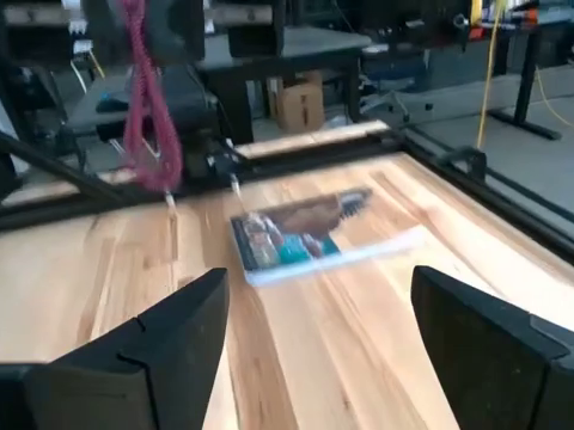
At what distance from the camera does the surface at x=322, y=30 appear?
About 1.23 m.
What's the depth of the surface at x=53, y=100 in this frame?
About 3.16 m.
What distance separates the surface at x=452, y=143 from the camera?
About 2.73 m.
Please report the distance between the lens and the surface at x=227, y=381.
About 0.33 m.
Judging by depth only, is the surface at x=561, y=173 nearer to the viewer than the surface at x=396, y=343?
No.
